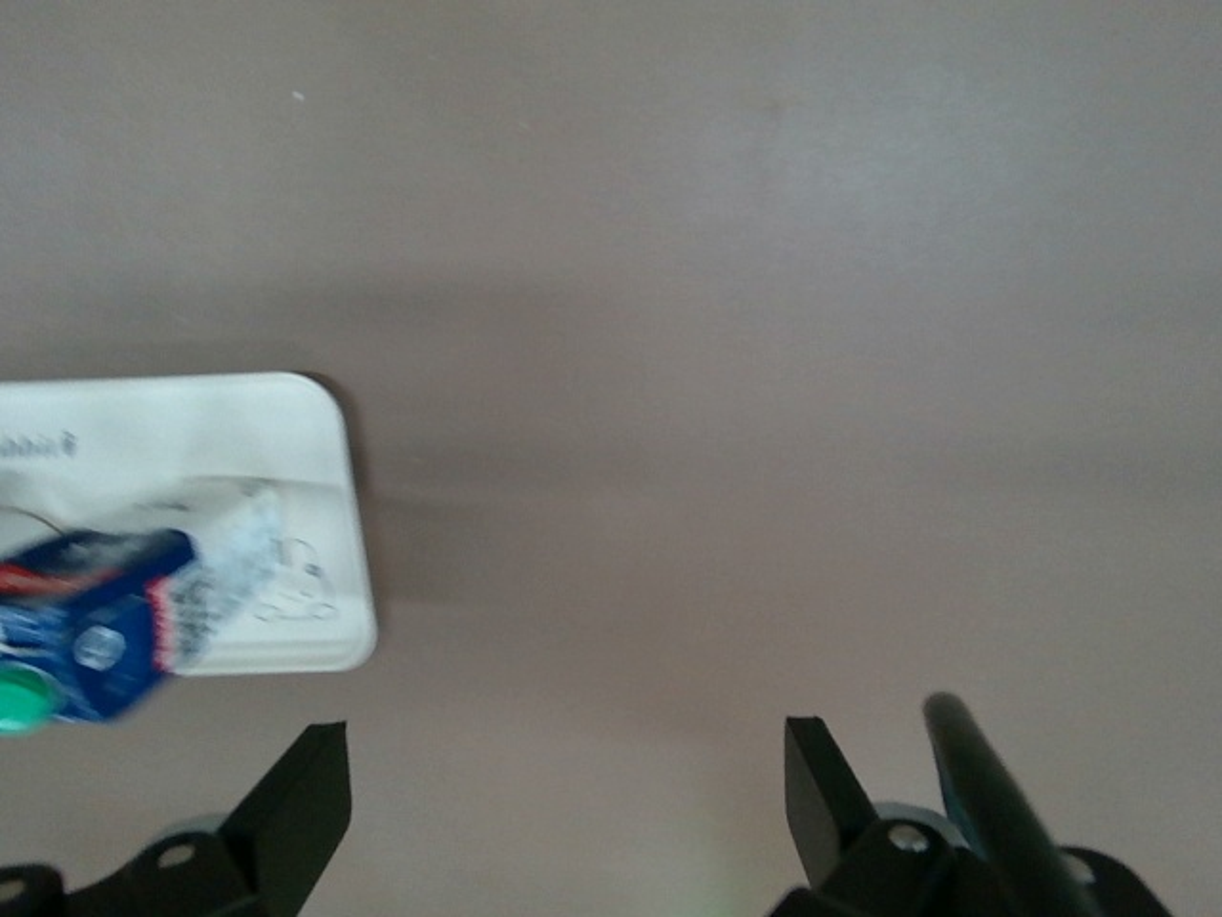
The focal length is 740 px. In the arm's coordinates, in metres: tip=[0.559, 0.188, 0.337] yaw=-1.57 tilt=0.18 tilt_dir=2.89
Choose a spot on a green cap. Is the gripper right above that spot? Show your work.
Green cap: pixel (35, 688)
Going straight down, the gripper lands at: (616, 404)
Gap right in the picture ≈ -0.245 m
Gap up in the picture ≈ -0.079 m
Picture right, in the arm's axes = (cos(yaw), sin(yaw)) = (cos(-1.57), sin(-1.57)) = (0.001, -1.000)
Picture up, in the arm's axes = (-sin(yaw), cos(yaw)) = (1.000, 0.001)
Move = gap right * picture right + gap up * picture up = -0.245 * (0.001, -1.000) + (-0.079) * (1.000, 0.001) = (-0.079, 0.245) m
Goal = tip + move = (0.559, 0.188) + (-0.079, 0.245) = (0.480, 0.433) m
Distance to move = sqrt((-0.079)^2 + 0.245^2) = 0.257 m
Lined up (within 0.02 m)? 0.257 >= 0.02, so no
